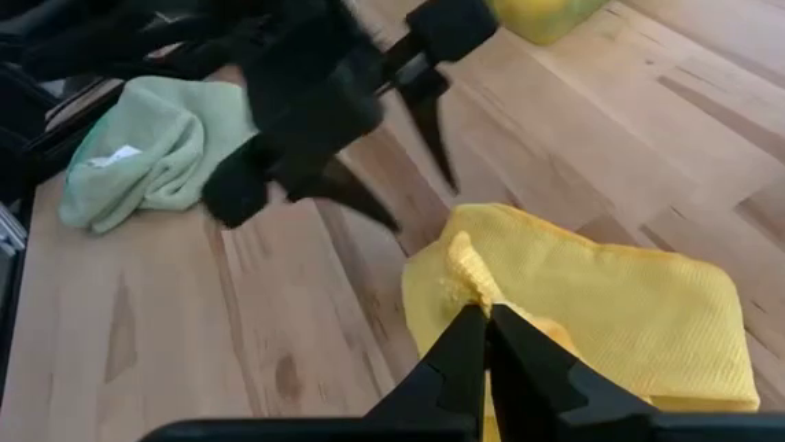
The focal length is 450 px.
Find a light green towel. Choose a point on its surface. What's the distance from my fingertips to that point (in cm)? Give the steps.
Where the fingertips would meet: pixel (491, 325), depth ~ 10.9 cm
Light green towel: pixel (154, 148), depth ~ 41.9 cm
Forward = object depth - fingertip depth = 41.9 - 10.9 = 31.0 cm
Right of the fingertips ~ -29.0 cm
Down from the fingertips ~ -11.4 cm
Total distance = sqrt(forward**2 + right**2 + down**2) = sqrt(31.0**2 + (-29.0)**2 + (-11.4)**2) = 44.0 cm
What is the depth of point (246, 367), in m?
0.310
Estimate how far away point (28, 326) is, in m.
0.412
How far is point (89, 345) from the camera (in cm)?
37.2
